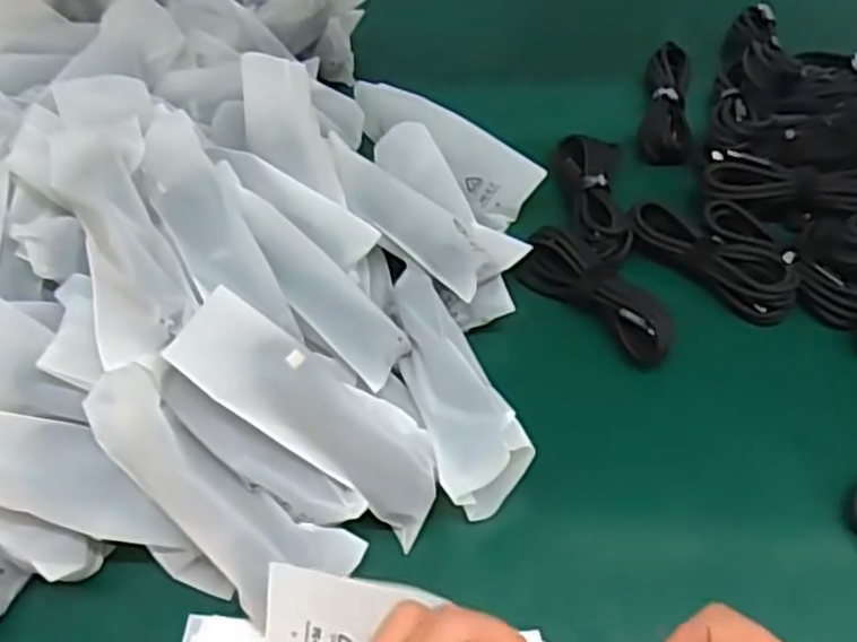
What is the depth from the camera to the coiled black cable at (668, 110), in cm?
56.3
